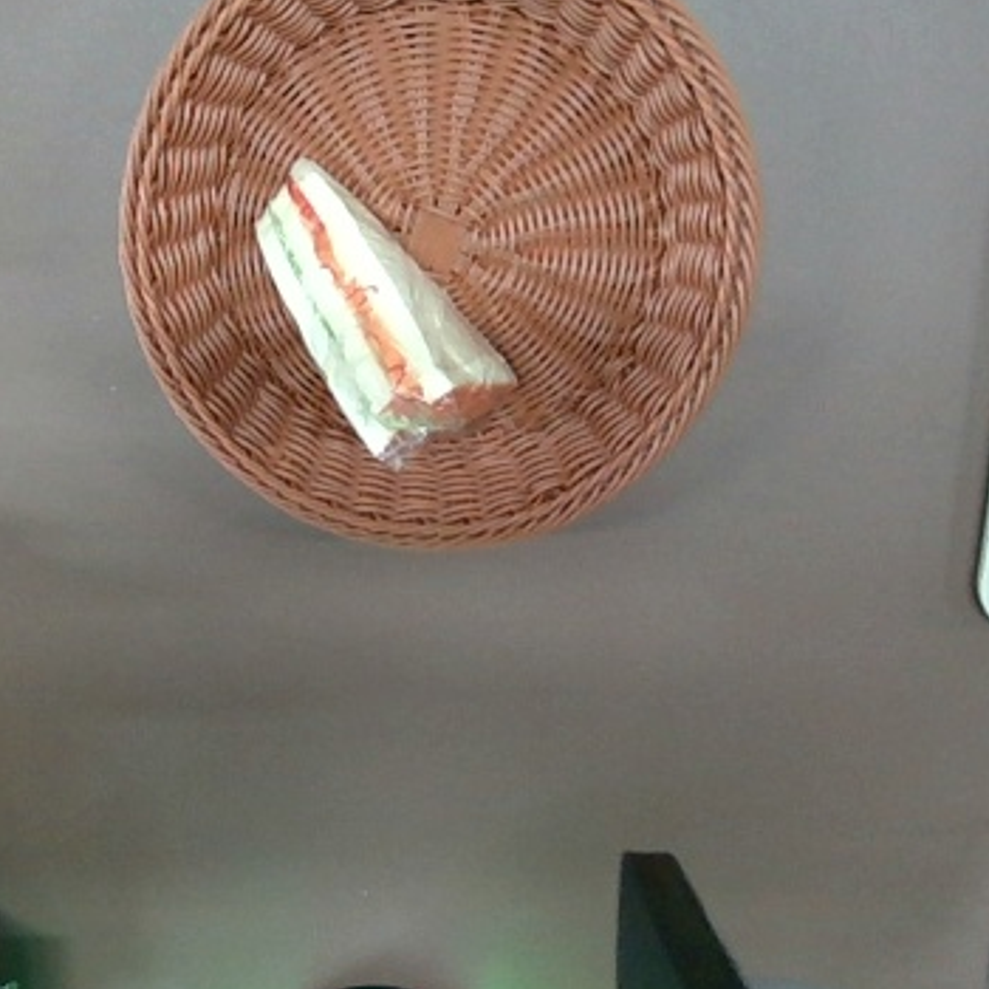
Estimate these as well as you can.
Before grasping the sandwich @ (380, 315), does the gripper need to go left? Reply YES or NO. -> NO
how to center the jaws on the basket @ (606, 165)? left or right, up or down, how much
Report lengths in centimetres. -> right 12, up 16
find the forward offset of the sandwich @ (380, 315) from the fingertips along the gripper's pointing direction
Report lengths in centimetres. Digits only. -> 33
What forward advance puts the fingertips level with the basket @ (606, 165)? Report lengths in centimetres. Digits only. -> 39
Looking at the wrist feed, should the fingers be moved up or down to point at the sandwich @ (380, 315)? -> up
